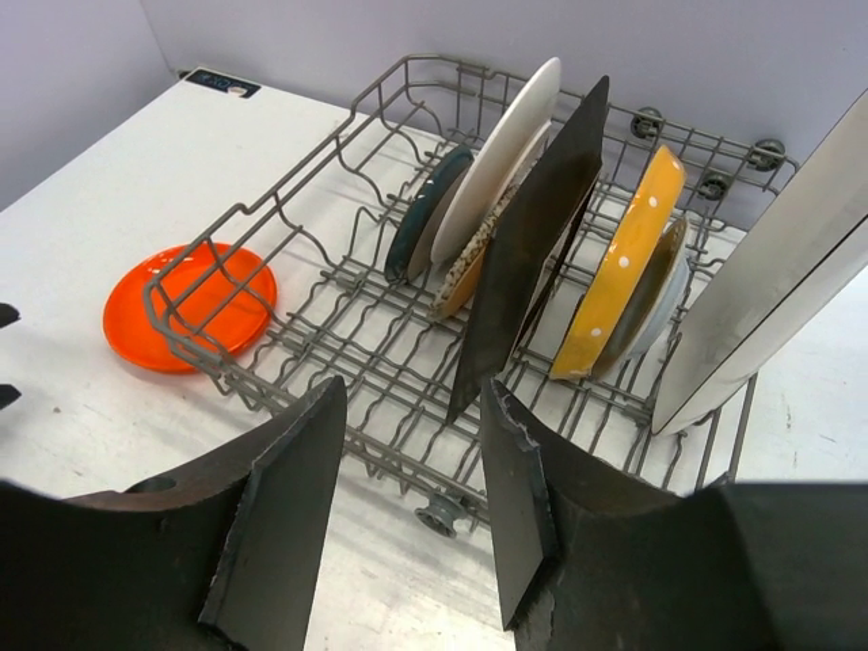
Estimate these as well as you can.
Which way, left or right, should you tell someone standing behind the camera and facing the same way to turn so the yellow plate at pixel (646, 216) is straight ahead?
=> Right.
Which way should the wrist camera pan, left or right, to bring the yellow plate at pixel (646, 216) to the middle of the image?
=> Right.
